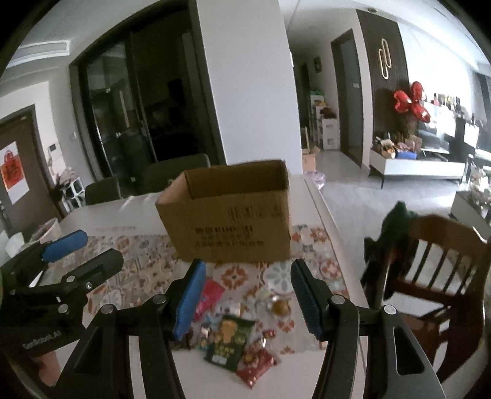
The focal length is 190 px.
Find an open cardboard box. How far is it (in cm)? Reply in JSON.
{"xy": [230, 215], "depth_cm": 29.4}
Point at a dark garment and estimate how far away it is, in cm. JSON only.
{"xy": [387, 245], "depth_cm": 33.0}
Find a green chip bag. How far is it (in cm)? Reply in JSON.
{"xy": [230, 341], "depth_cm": 22.1}
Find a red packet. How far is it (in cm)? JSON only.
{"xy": [256, 362], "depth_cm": 18.5}
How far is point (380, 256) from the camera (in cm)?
34.4
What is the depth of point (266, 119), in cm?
125.2
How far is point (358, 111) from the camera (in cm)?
216.9
